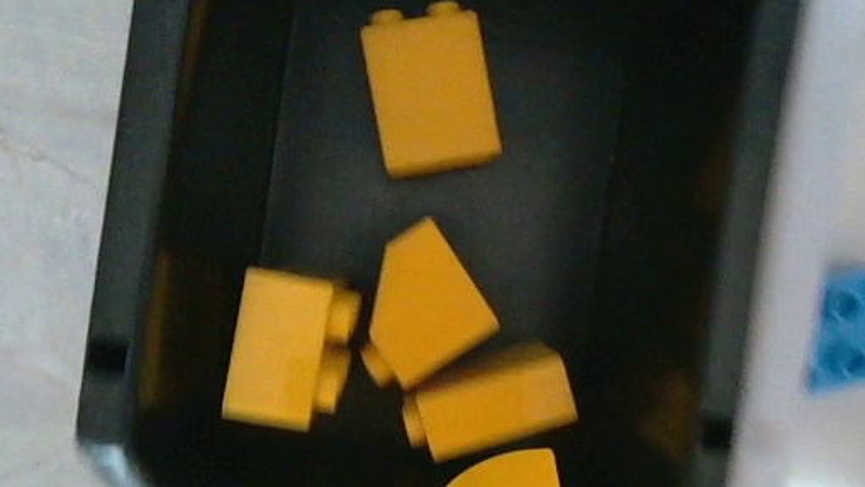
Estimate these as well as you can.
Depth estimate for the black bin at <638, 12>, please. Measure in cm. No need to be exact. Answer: ~19 cm
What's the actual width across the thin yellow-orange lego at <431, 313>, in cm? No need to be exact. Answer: ~3 cm
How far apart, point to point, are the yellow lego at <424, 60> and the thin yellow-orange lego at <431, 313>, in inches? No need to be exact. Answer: ~3 in
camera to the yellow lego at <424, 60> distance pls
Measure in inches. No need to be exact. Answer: ~7 in
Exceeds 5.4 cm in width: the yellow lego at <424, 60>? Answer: No
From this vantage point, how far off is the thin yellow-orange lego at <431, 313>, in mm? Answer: ~165 mm
